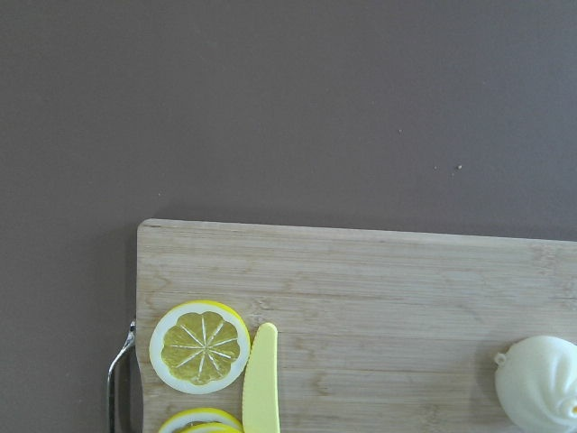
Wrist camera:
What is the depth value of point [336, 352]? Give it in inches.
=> 10.1 inches
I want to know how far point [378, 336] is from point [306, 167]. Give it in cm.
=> 11.3 centimetres
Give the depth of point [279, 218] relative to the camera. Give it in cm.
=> 25.9 centimetres
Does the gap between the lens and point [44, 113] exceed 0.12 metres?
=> yes
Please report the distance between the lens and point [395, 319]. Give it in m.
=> 0.257 metres
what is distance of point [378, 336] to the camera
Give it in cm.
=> 25.8 centimetres
